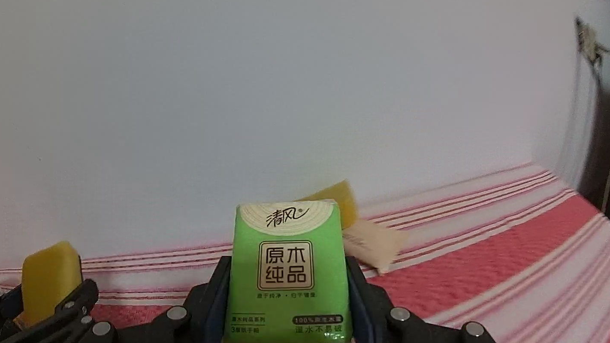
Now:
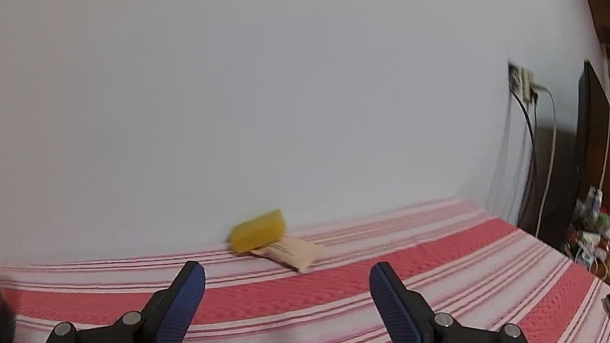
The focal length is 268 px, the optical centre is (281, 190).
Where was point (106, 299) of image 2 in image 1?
hidden
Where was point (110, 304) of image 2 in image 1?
hidden
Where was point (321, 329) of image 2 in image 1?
hidden
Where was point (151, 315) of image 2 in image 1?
on the gripper
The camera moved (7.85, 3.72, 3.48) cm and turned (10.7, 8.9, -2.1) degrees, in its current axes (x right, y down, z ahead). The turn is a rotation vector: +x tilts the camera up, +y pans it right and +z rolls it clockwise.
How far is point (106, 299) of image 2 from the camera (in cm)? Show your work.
Same point in image 1: hidden, so can't triangulate
Depth by eye ~ 24.2 cm
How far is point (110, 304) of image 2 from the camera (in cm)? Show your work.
Same point in image 1: hidden, so can't triangulate
Depth by eye ~ 23.5 cm
